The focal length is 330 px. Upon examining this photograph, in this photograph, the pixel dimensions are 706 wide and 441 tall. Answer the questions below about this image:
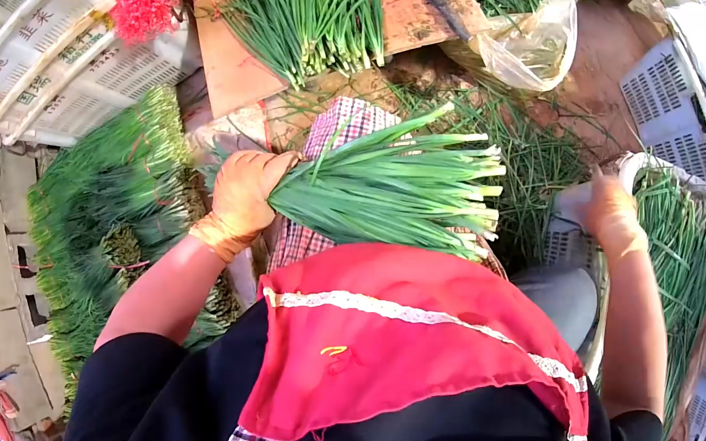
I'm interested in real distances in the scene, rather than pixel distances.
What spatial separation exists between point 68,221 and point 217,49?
77.3 centimetres

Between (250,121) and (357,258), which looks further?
(250,121)

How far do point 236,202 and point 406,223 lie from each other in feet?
0.562

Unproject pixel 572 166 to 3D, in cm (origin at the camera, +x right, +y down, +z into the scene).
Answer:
(57.5, -14.2, 69.9)

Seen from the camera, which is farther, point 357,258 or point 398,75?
point 398,75

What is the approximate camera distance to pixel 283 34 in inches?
19.56

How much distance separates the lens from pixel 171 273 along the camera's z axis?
0.295 m

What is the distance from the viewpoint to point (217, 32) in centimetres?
55.5

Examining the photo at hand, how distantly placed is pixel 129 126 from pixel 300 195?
29.74 inches

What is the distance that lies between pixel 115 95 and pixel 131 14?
0.406 metres

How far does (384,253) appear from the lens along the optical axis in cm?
23.1

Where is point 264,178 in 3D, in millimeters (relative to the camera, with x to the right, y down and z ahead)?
(-89, -43, 324)

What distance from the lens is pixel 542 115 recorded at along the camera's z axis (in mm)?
732

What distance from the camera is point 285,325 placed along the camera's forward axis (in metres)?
0.178

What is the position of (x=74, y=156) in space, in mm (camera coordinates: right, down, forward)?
(-890, -222, 758)

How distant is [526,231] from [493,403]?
63.9cm

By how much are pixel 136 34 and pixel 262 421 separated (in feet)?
2.170

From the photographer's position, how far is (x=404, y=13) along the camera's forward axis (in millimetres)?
515

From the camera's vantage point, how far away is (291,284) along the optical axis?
21.0 cm

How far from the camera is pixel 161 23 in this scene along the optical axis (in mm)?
450
